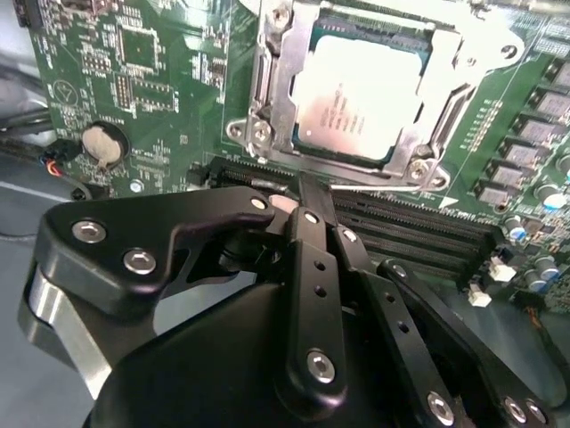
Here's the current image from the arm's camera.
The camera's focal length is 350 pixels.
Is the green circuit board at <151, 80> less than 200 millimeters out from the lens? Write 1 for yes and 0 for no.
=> 1
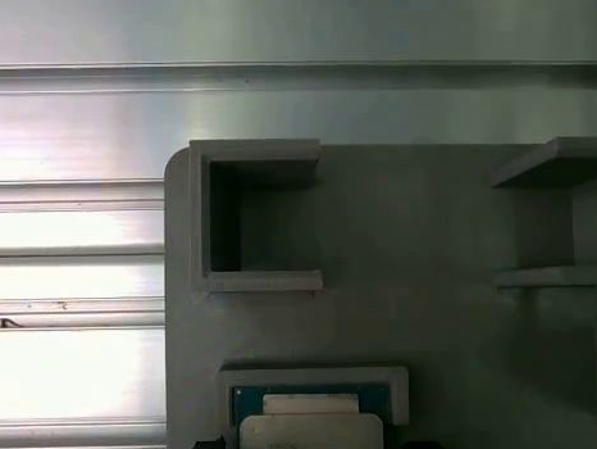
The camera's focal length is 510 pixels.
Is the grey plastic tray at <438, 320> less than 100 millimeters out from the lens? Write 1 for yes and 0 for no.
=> 0
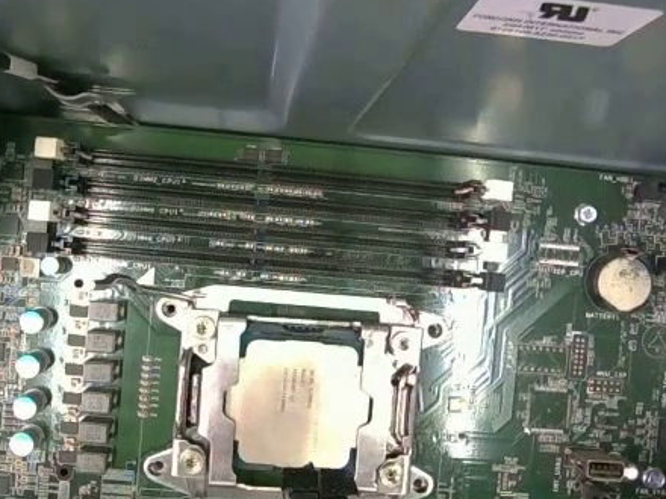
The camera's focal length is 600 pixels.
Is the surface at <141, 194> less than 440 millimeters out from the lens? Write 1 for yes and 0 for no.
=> 1
